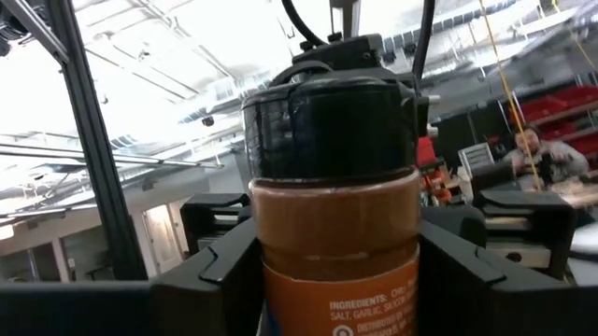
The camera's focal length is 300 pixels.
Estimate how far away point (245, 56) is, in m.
3.564
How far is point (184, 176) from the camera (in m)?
5.156
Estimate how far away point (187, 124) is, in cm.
440.0
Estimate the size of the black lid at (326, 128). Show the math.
True size: about 4.1 cm
Opposite edges: (246, 133), (414, 123)
Size in the image = sqrt((414 - 246)^2 + (133 - 123)^2) = 168 px
